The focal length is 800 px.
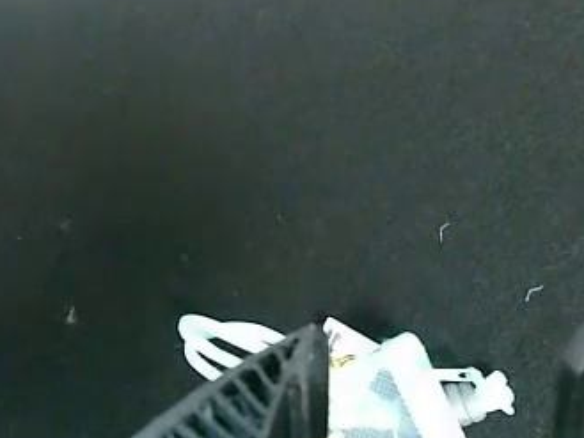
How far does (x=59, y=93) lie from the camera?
0.45 metres

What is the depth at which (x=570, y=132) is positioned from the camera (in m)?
0.35

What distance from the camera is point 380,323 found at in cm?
35.0

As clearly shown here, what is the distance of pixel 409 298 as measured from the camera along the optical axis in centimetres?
34.9

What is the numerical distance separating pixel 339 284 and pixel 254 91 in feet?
0.37

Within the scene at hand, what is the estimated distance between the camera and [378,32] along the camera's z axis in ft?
1.30

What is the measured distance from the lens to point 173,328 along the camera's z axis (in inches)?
15.10

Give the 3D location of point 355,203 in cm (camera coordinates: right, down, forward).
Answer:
(3.0, -0.7, 37.2)

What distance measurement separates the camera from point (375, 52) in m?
0.39

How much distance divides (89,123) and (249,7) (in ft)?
0.34

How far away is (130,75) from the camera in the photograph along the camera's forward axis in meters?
0.44

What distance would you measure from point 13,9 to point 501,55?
286 mm

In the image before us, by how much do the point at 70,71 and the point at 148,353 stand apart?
17.0 cm

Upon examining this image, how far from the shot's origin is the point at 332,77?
39.7 cm

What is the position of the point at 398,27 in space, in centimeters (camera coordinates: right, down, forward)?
(5.2, -9.4, 39.4)

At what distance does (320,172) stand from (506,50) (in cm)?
10.5

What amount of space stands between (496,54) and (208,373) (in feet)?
0.65

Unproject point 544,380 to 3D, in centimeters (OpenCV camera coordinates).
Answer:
(10.2, 6.6, 31.8)
